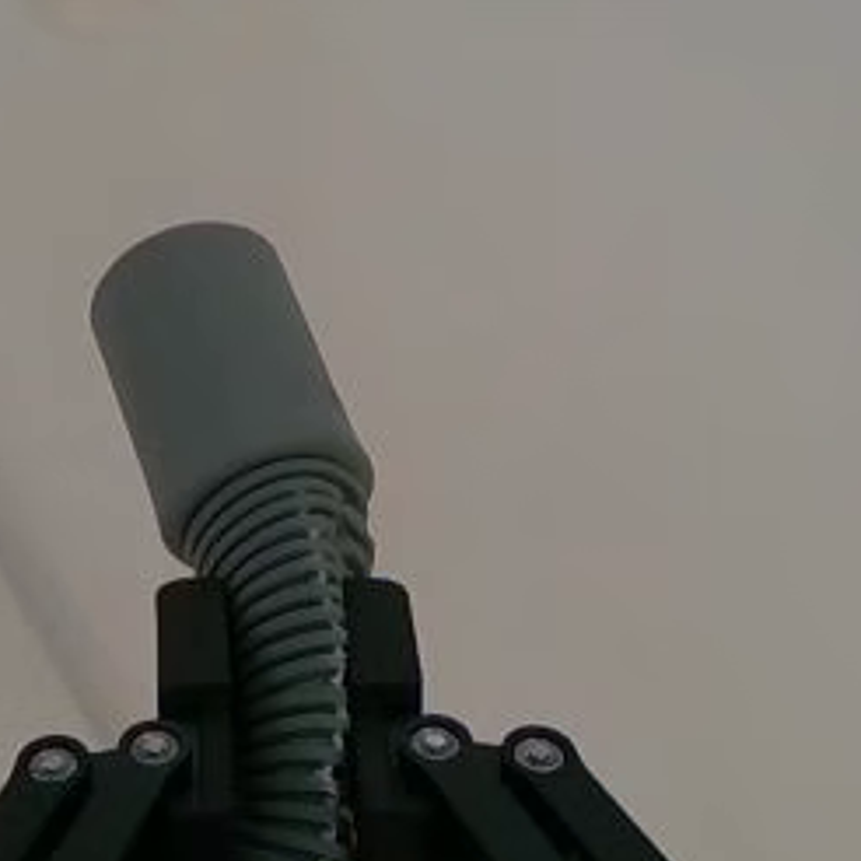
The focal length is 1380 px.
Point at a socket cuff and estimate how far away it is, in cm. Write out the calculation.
Position in the image: (222, 372)
Edges: (125, 417), (317, 350)
Size in pixels = sqrt((317 - 125)^2 + (417 - 350)^2) = 203 px
True size ≈ 2.6 cm
Depth = focal length * true size / size in pixels = 1380 * 2.6 / 203 = 17.7 cm
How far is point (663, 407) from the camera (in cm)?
42.1
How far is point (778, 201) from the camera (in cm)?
44.4
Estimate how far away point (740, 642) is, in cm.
39.8
